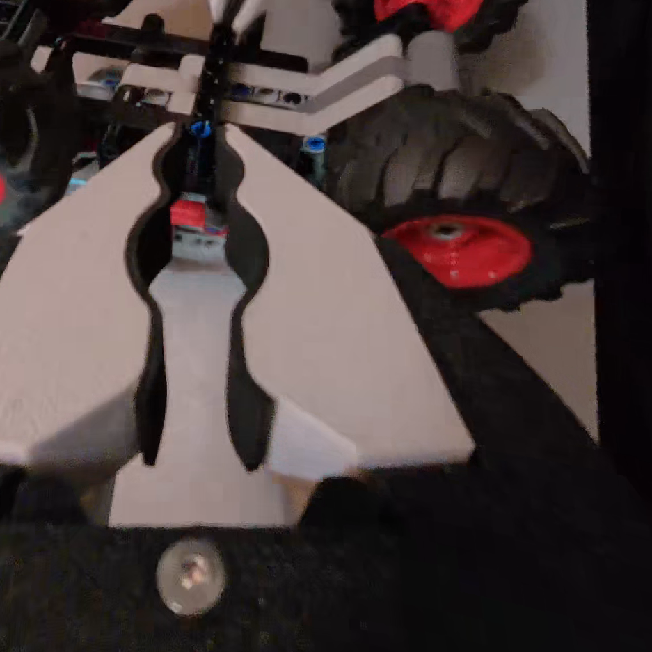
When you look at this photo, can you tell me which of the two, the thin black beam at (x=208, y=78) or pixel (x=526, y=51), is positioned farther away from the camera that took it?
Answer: Pixel (x=526, y=51)
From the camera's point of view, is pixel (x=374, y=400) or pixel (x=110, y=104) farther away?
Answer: Pixel (x=110, y=104)
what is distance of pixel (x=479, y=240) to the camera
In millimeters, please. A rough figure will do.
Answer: 137 mm
